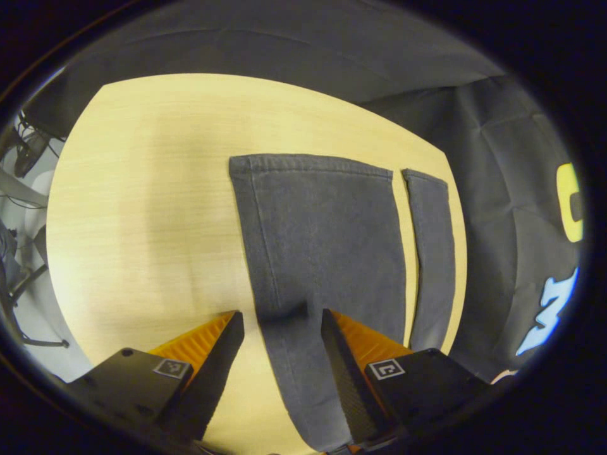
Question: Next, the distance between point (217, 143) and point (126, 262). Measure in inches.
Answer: 5.7 inches

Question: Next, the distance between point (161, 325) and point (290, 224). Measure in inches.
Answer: 5.9 inches

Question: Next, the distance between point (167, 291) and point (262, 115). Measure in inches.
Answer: 8.7 inches

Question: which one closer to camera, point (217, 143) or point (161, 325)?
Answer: point (161, 325)

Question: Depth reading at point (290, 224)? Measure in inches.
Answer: 7.0 inches

